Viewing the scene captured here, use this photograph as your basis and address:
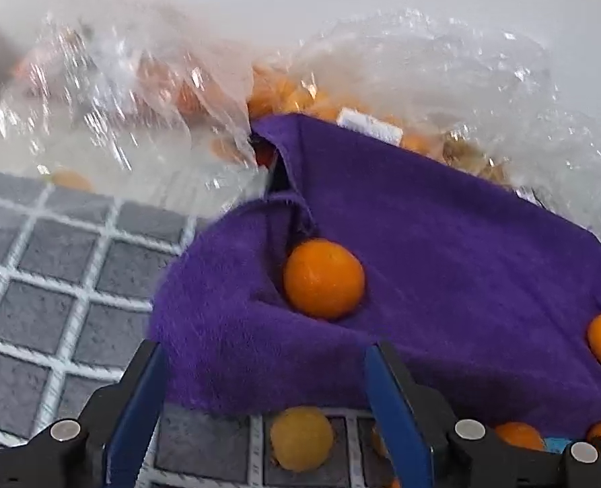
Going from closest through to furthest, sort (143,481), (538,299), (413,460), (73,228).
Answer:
1. (413,460)
2. (143,481)
3. (73,228)
4. (538,299)

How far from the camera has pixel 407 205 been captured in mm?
320

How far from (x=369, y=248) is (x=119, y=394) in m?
0.202

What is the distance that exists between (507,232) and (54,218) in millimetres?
349

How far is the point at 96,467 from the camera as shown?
6.0 centimetres

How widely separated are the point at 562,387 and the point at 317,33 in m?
0.337

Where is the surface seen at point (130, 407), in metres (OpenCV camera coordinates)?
(-0.035, 0.034, 0.077)

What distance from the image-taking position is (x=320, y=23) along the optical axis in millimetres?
383

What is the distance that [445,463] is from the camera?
0.065 m

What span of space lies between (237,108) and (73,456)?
24.5cm

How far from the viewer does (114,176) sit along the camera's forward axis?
8.91 inches

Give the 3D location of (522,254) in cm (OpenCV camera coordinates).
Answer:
(19.7, 0.9, 33.0)

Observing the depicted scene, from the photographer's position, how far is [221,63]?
0.306 m

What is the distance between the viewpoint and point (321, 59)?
1.159 feet

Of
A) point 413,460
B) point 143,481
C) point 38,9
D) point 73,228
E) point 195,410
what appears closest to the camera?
point 413,460

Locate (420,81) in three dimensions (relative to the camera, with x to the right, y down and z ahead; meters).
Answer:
(0.121, -0.161, 0.379)

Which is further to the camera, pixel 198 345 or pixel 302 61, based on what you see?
pixel 302 61

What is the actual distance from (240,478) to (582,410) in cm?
18.6

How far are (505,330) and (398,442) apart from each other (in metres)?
0.202

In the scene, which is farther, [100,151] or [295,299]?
[100,151]

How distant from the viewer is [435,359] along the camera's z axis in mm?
165

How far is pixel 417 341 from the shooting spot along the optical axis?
0.694 ft
